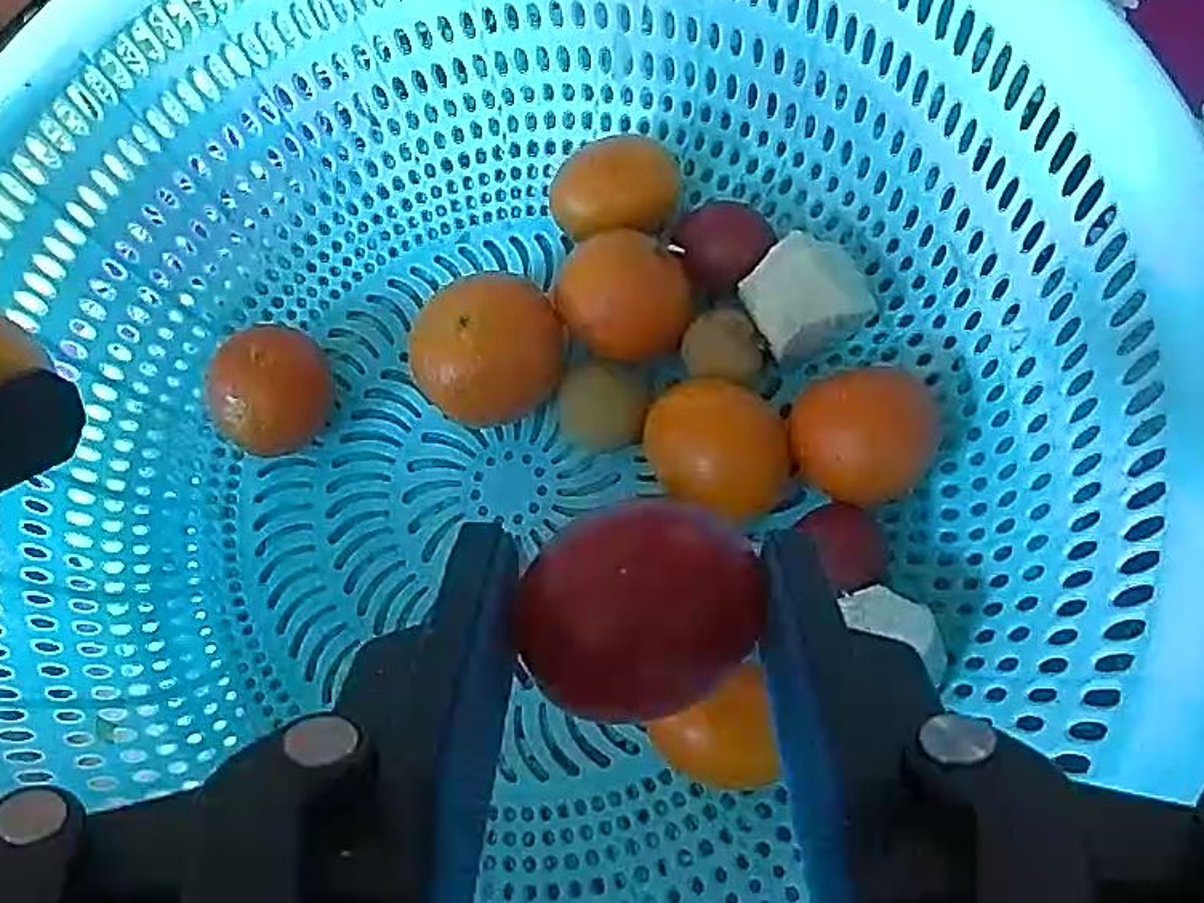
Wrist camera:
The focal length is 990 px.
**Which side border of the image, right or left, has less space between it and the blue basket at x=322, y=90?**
left

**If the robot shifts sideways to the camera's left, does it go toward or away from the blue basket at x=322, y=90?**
toward

